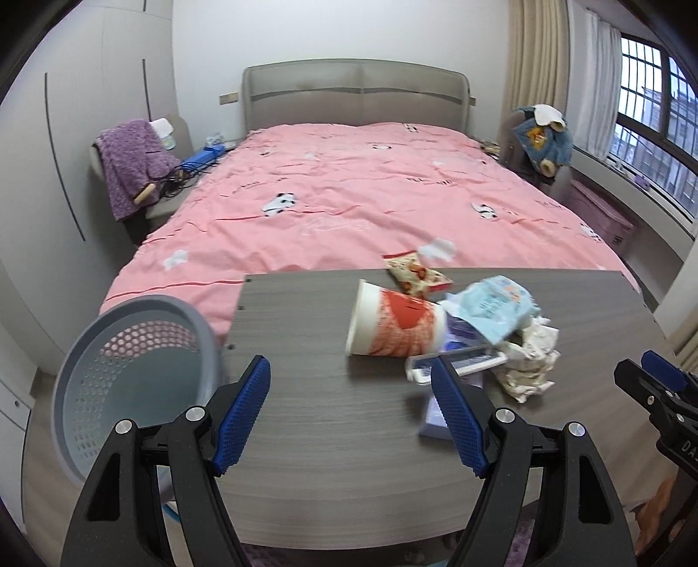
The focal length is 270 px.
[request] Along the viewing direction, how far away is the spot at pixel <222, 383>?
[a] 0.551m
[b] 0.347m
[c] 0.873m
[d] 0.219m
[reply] [d] 0.219m
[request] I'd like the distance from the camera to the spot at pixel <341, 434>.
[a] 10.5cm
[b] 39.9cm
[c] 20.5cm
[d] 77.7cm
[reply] [c] 20.5cm
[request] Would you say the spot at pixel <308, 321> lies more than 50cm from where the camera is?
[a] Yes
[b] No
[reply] [b] No
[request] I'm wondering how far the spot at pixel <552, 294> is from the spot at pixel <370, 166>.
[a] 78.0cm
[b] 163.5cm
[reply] [a] 78.0cm
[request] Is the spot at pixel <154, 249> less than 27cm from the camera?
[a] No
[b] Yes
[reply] [a] No
